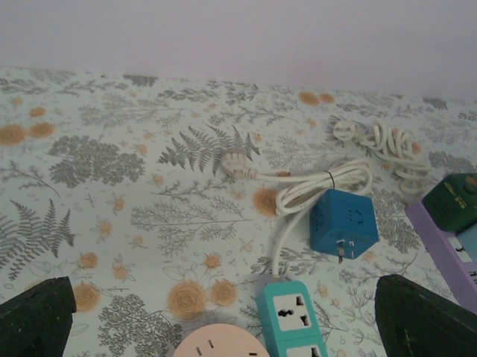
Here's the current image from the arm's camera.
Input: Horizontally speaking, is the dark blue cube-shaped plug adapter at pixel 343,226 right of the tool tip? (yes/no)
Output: yes
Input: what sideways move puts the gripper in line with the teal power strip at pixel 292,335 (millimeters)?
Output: That's 71 millimeters right.
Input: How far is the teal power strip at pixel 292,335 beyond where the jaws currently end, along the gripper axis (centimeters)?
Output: About 15 centimeters along the axis.
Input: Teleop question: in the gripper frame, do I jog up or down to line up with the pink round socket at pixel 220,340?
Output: Go down.
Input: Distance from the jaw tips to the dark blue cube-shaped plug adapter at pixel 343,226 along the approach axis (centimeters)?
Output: About 24 centimeters.
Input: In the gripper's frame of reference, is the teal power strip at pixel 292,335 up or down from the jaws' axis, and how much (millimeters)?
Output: It's 199 millimeters down in the gripper's frame.
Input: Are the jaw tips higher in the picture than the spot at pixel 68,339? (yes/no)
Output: Yes.
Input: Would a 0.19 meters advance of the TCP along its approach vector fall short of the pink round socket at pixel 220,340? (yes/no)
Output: no
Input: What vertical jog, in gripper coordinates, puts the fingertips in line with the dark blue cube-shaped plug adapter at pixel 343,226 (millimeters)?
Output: The gripper should go 133 millimeters down.
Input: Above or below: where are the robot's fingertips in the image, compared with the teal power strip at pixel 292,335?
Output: The robot's fingertips appear above the teal power strip at pixel 292,335 in the image.
